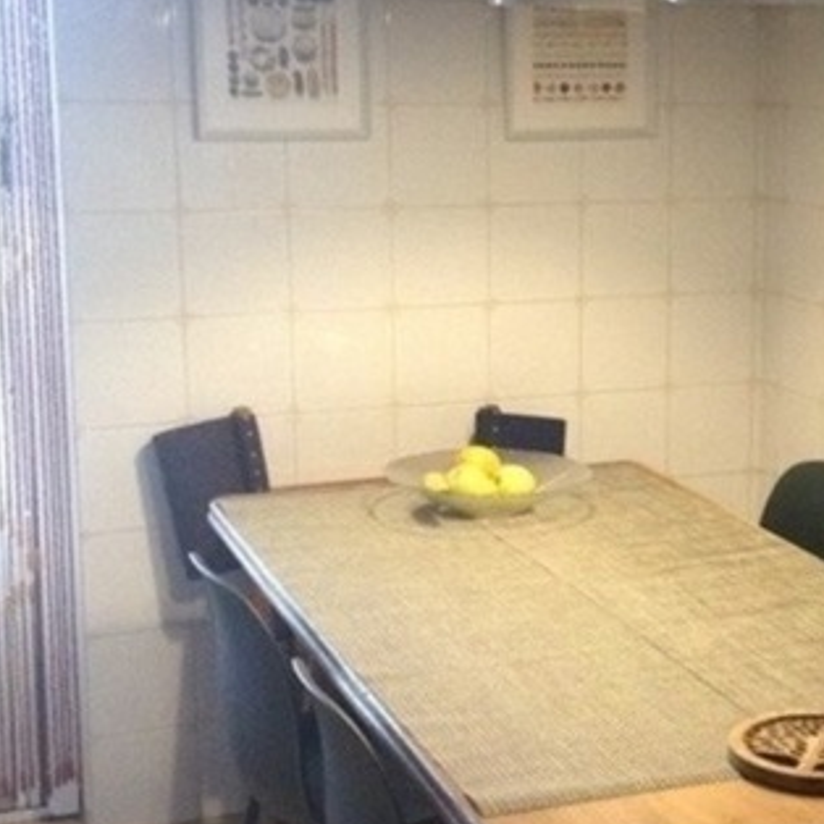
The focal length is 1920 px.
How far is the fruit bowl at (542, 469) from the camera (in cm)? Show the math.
Edge pixels: (385, 479), (586, 483)
True size: about 33.0 cm
Size in pixels = sqrt((586 - 385)^2 + (483 - 479)^2) = 201 px
Depth = focal length * true size / size in pixels = 1920 * 33.0 / 201 = 315.2 cm
